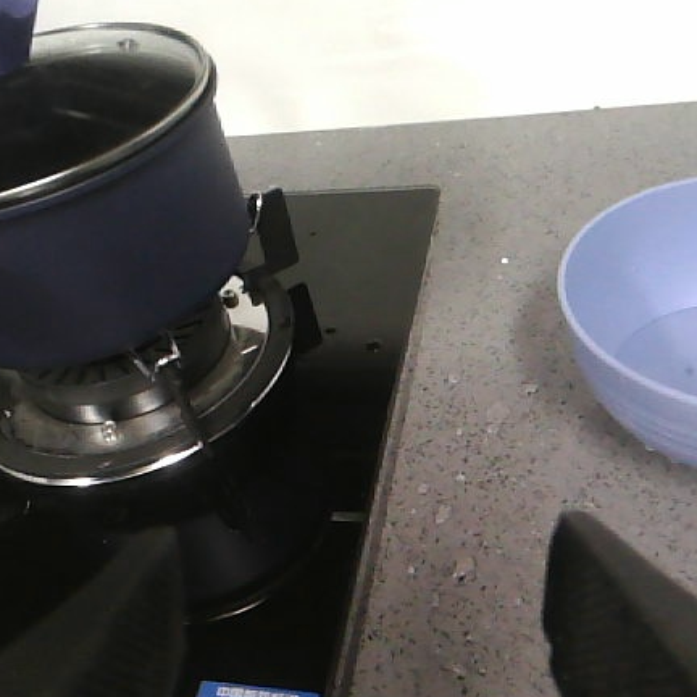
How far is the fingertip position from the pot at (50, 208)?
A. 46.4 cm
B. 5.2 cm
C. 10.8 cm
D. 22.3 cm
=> D
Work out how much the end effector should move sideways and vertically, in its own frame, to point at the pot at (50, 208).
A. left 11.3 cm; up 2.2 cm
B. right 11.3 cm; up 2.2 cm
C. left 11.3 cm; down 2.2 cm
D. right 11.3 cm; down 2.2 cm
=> A
